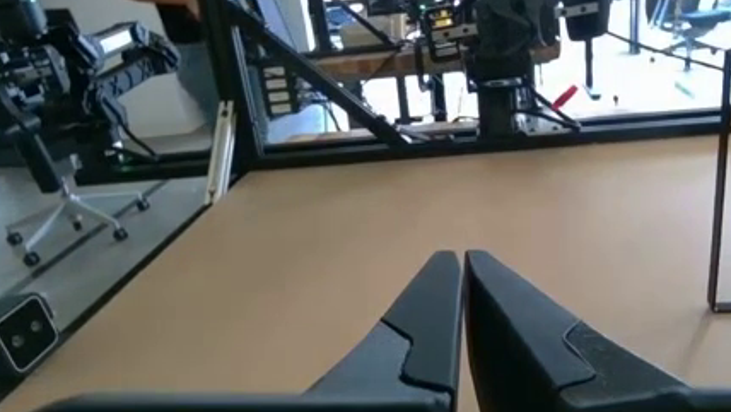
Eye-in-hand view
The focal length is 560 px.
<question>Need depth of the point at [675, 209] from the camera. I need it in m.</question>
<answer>0.481 m</answer>
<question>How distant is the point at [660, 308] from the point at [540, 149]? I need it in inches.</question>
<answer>13.8 in</answer>
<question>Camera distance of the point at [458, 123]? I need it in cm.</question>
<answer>77.9 cm</answer>
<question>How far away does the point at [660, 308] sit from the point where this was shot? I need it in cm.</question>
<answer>36.1 cm</answer>
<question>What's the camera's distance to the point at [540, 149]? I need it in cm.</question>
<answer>68.2 cm</answer>
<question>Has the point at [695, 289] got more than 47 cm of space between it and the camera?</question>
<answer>no</answer>
